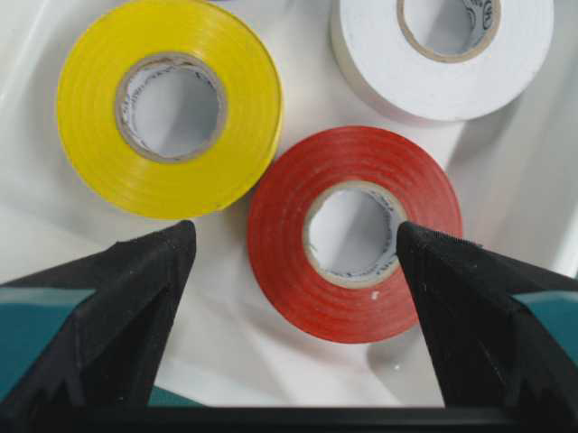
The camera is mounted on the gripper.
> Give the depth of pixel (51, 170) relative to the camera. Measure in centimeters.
20.3
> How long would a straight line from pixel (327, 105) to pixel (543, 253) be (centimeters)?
8.9
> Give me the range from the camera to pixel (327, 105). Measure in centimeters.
21.0
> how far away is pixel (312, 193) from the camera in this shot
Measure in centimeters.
19.1
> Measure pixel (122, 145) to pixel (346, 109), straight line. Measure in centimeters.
8.1
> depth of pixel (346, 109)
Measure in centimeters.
21.1
